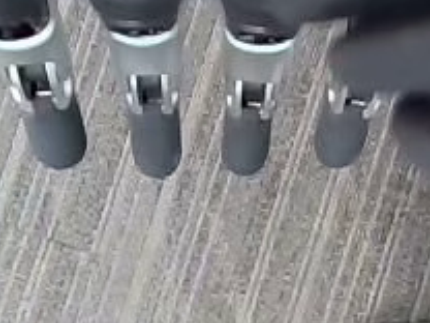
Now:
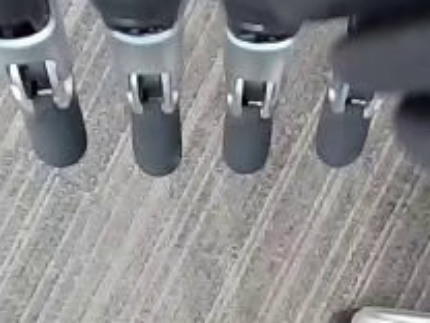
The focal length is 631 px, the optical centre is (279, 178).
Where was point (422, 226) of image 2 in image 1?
[424, 232]
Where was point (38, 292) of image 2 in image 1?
out of view
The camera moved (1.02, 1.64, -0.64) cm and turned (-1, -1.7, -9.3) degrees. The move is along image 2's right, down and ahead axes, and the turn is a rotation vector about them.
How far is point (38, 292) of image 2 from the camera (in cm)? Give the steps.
Match in image 1: out of view, so can't triangulate
Estimated depth ≈ 61.0 cm
